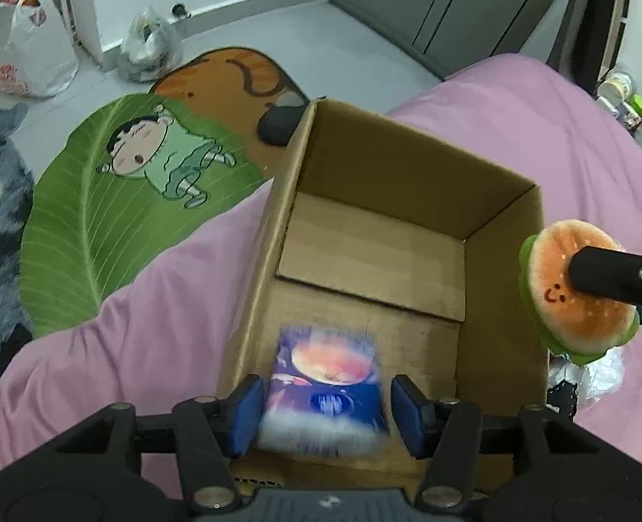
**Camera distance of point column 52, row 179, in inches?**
28.6 inches

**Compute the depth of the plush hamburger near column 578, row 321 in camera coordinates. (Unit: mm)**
127 millimetres

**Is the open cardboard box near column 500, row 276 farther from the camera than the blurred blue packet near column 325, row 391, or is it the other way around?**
the open cardboard box

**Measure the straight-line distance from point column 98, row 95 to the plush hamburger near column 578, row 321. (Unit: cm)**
113.3 centimetres

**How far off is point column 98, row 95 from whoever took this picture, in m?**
0.869 metres

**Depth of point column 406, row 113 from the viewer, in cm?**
36.5 centimetres

